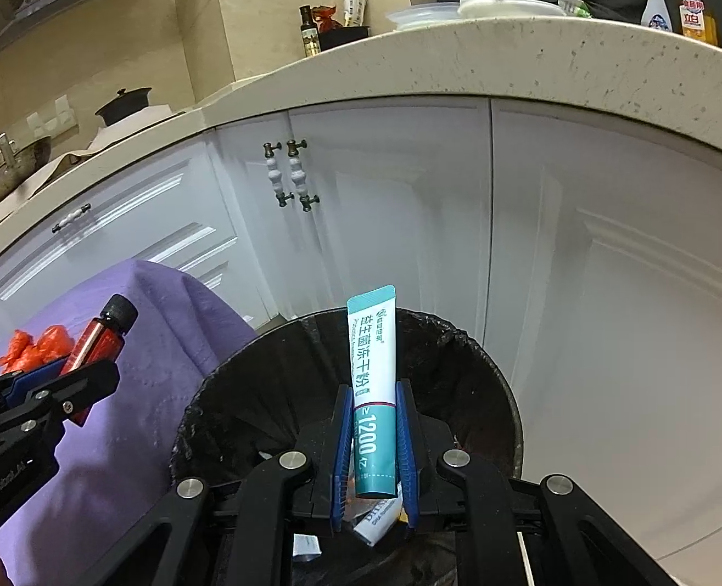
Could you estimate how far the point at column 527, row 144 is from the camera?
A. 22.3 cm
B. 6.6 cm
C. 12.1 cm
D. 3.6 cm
A
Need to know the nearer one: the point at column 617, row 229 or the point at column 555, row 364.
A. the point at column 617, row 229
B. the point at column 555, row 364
A
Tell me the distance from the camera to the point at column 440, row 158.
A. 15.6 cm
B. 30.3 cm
B
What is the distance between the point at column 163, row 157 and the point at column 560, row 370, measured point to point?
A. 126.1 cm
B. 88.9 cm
B
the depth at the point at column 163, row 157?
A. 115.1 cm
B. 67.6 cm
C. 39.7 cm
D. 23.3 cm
B
